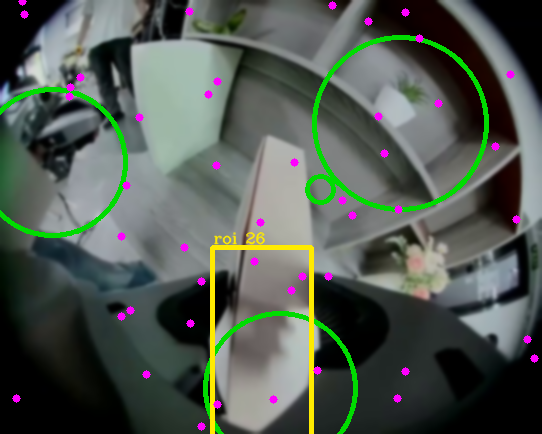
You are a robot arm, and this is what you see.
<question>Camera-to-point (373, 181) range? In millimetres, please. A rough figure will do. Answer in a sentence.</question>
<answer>I'd estimate 290mm.</answer>
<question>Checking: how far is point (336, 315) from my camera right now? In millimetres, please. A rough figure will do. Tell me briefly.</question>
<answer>Roughly 53mm from the viewpoint.</answer>
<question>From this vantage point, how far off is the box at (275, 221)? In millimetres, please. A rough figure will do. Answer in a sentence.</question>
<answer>I'd estimate 94mm.</answer>
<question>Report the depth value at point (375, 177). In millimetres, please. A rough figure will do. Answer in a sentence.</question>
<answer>That's 280mm.</answer>
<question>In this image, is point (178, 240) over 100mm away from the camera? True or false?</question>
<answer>true</answer>
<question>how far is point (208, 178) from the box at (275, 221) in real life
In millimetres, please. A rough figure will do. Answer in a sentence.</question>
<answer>My estimate is 346mm.</answer>
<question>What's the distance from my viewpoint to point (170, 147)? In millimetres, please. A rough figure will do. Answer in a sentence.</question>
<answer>Its depth is about 260mm.</answer>
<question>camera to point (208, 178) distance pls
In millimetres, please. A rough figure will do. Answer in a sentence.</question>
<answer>Point (208, 178) sits about 359mm away.</answer>
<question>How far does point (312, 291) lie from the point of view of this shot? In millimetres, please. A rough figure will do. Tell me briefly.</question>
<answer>About 79mm.</answer>
